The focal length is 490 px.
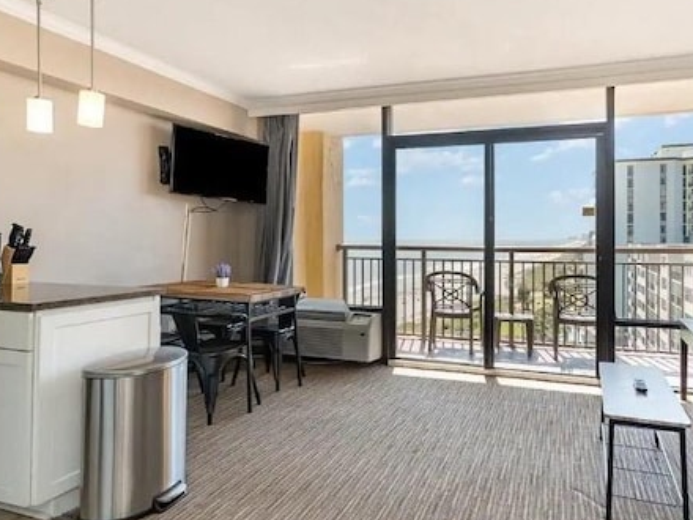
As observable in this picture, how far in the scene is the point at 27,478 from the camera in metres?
2.19

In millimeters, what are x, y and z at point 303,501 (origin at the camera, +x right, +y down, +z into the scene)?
(-179, 1077, 2306)

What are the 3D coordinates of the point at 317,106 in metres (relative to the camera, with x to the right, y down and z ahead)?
(-0.26, -1.47, 4.71)

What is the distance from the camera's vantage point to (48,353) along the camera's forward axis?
219cm

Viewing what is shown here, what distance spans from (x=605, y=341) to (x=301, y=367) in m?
2.54

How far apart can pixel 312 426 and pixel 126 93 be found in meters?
2.67

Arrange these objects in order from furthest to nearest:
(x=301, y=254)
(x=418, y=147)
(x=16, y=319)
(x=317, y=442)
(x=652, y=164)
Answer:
1. (x=301, y=254)
2. (x=418, y=147)
3. (x=652, y=164)
4. (x=317, y=442)
5. (x=16, y=319)

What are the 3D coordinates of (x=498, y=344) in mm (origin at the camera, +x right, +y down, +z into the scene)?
(1409, 772, 4436)

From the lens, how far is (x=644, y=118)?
385cm

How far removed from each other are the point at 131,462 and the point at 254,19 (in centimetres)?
246

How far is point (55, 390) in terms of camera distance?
2232 millimetres

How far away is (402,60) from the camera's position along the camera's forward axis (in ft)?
12.0

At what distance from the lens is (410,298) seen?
16.1 feet

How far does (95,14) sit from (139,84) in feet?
2.39

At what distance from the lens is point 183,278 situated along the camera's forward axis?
4562mm

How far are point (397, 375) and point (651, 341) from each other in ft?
7.59

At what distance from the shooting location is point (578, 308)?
13.8 ft

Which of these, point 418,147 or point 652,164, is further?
point 418,147

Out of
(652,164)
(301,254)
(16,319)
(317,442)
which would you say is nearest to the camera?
(16,319)

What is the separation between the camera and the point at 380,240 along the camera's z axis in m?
4.93

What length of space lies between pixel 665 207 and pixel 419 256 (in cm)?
222

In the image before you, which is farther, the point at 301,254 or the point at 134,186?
the point at 301,254
